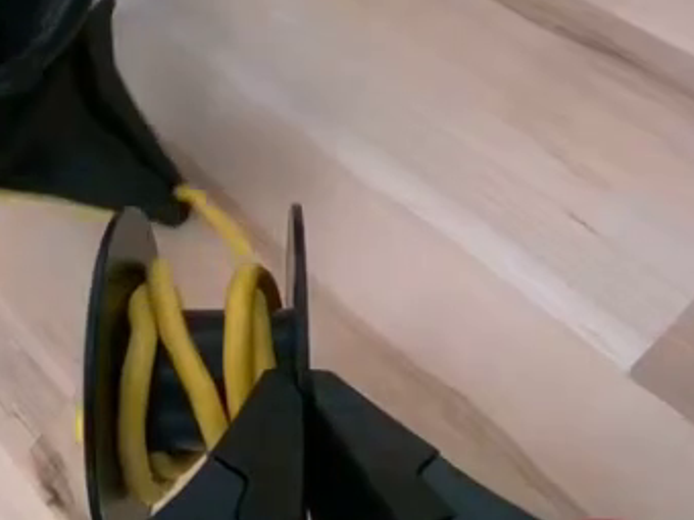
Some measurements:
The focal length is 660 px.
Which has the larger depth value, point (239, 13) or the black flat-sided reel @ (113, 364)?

point (239, 13)

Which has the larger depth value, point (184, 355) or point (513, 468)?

point (513, 468)

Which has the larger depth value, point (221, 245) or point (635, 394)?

point (221, 245)

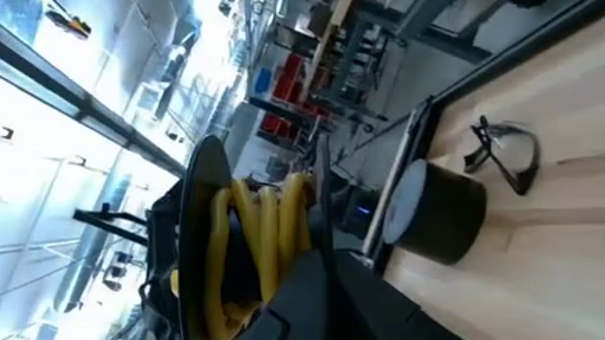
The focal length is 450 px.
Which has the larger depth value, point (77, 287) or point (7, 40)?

point (77, 287)

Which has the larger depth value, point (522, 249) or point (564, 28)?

point (564, 28)

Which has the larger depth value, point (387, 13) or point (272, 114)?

point (272, 114)

